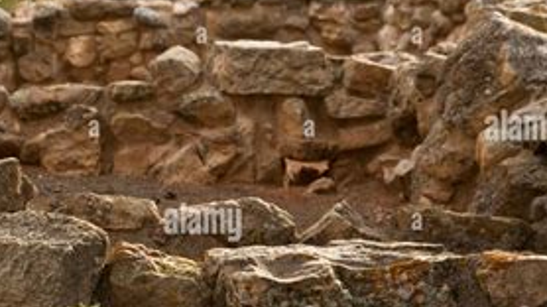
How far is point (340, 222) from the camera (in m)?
7.113
